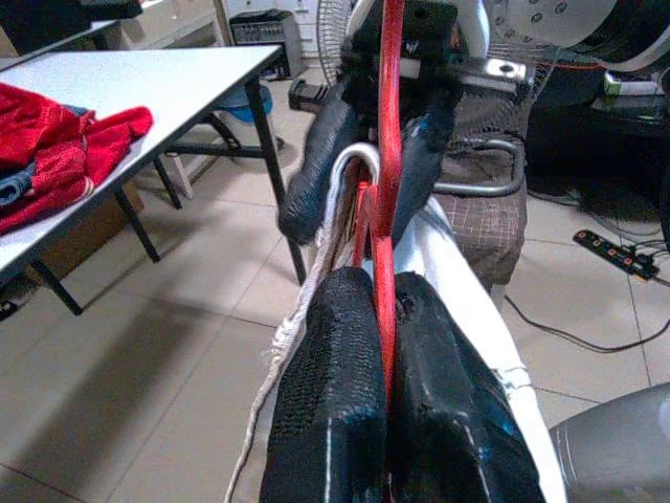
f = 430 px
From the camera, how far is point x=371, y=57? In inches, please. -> The distance between the lens and point x=371, y=57 is 6.3 in.
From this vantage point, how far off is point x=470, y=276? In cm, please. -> The distance between the lens and point x=470, y=276 is 17.0 cm.
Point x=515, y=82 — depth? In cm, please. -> Point x=515, y=82 lies at roughly 15.6 cm from the camera.
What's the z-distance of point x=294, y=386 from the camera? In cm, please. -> From the lens, point x=294, y=386 is about 6.3 cm away.
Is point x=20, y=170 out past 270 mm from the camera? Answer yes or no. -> Yes.
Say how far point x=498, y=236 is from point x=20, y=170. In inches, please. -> The direct distance between point x=498, y=236 and point x=20, y=170 works out to 30.4 in.
